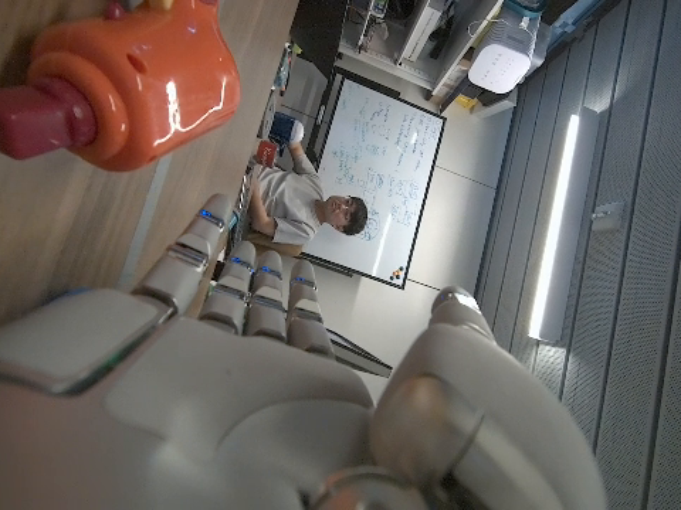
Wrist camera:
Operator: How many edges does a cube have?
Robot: A cube has 12 edges.
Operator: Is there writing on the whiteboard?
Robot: Yes, there is.
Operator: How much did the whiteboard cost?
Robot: Can't tell from the photo.
Operator: please estimate depth for the spot at [544, 121]
A rough figure will do. Use a full sentence.
Robot: From the viewpoint of this photo, the spot at [544, 121] is 2.2 metres away.
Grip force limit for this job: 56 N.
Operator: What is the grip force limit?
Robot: The grip force limit is 56 N.
Operator: Checking: how far is the point seen at [128, 85] from the spot at [504, 145]? A rough figure will do. Use a full sentence.
Robot: distance from the point seen at [128, 85] to the spot at [504, 145] is roughly 2.8 metres
Operator: Is the separation between the point seen at [128, 85] and the camera under 0.05 metres? Yes or no?
Robot: no
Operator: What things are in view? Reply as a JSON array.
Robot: ["robot hand", "shiny orange object with a dark red end", "wooden table", "person", "whiteboard", "ceiling light", "white device", "shelves"]
